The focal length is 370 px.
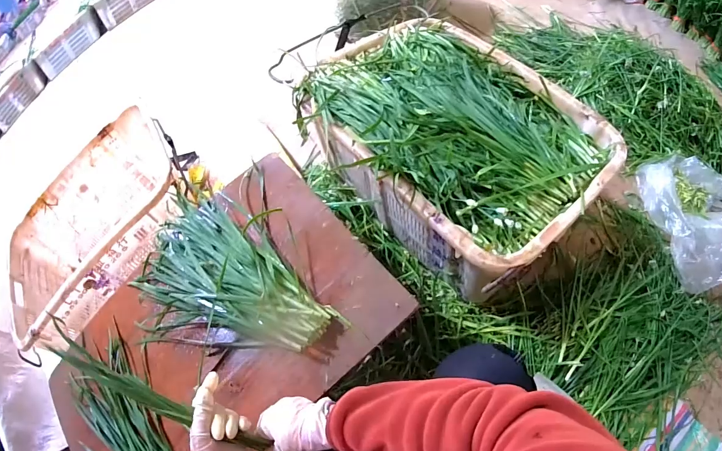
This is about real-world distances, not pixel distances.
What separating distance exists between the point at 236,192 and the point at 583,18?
195.7 cm

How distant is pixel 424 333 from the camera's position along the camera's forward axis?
31.77 inches

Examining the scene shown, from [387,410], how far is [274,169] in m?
0.506

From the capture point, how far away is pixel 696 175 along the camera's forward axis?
0.862 m

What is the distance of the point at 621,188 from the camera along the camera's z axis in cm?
100.6

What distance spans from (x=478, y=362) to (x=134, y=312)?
624 millimetres

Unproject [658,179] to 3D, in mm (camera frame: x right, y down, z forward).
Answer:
(879, -161, 850)

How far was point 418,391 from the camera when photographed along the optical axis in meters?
0.340

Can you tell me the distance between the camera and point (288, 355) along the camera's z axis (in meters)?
0.530

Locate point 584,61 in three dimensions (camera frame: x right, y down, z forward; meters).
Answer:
(0.850, -0.689, 1.188)

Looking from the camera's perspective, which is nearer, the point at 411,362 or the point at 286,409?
the point at 286,409

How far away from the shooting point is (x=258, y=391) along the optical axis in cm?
50.6

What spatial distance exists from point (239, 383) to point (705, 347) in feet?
3.887

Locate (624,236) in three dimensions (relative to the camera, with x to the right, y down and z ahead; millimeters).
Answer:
(770, 23, 895)

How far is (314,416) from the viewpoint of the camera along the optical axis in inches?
14.64

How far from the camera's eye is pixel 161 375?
54.1cm

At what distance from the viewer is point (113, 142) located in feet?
3.268

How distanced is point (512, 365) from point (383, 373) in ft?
1.314

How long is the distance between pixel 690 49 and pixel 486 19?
54.65 inches
